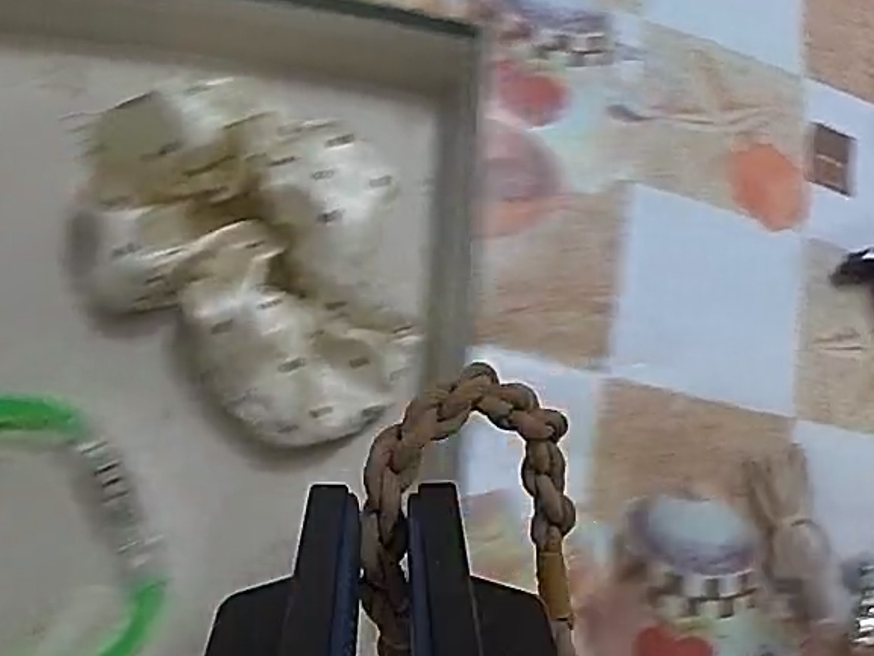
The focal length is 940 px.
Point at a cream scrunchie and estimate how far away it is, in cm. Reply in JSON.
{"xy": [237, 217], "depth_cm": 23.3}
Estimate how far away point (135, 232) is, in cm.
22.0
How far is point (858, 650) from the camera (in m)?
0.25
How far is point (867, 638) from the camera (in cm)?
25.2
